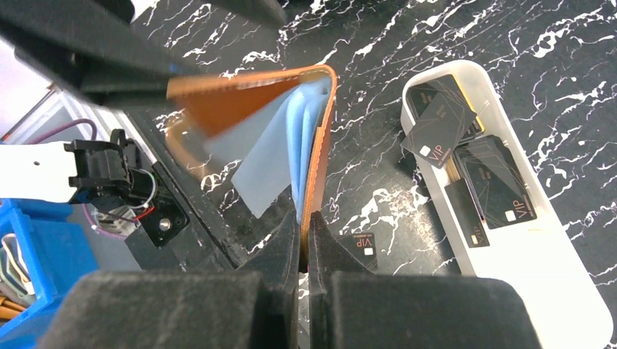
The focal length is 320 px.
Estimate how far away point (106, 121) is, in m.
0.582
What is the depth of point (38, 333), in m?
0.506
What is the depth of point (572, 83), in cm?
42.5
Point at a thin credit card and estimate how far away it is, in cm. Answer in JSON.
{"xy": [484, 163], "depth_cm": 37.4}
